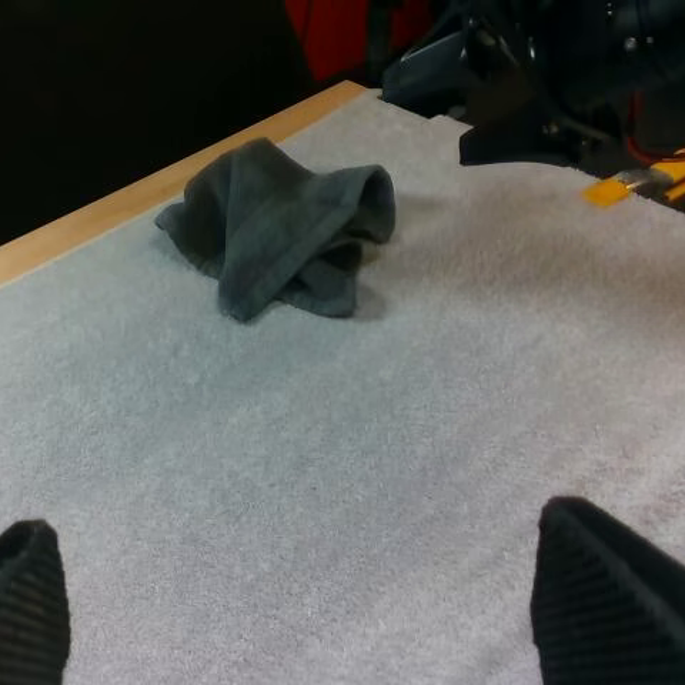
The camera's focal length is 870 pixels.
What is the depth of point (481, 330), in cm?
60.1
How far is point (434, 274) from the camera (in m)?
0.649
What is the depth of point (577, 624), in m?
0.092
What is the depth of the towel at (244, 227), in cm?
70.9
